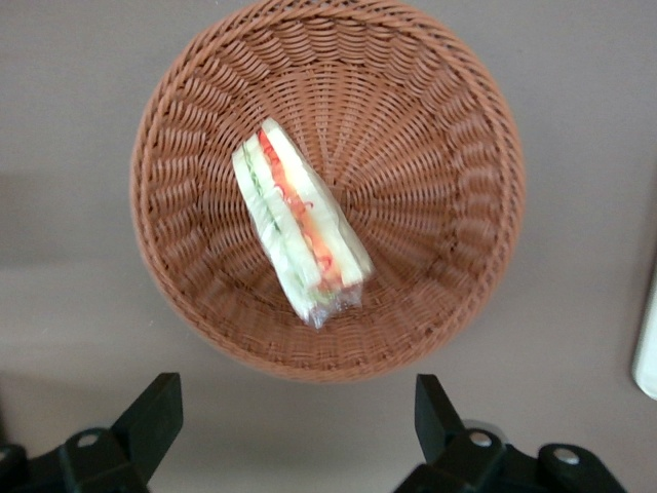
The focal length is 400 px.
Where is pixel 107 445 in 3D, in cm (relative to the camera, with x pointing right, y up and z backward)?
(-5.8, -5.0, -10.3)

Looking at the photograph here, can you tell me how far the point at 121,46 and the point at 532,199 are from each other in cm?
36.5

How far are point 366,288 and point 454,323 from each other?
0.082 meters

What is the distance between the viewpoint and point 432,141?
32.3 cm

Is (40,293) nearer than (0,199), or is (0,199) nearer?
(0,199)

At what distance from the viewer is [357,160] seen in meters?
0.327

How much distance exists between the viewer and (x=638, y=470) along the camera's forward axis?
0.436 metres

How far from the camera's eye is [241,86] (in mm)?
310

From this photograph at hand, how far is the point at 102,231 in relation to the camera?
355 millimetres

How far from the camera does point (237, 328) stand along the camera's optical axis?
1.121 ft

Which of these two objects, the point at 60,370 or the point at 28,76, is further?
the point at 60,370

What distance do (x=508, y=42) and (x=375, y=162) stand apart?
14.1 cm

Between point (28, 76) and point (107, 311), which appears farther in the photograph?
point (107, 311)

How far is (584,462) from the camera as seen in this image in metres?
0.092

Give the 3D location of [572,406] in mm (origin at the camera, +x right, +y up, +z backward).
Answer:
(251, -161, -412)

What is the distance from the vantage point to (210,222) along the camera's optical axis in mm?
343

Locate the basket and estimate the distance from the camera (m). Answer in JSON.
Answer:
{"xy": [205, 308], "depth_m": 0.333}

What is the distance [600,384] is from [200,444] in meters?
0.420
